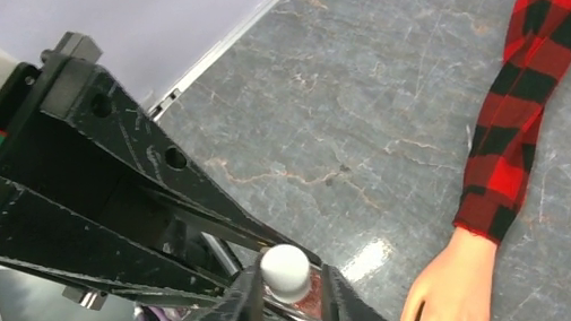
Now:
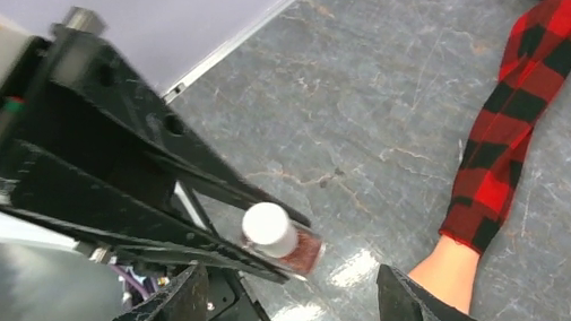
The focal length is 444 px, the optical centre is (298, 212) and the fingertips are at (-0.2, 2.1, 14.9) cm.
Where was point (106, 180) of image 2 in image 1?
[99, 220]
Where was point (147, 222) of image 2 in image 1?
[144, 266]
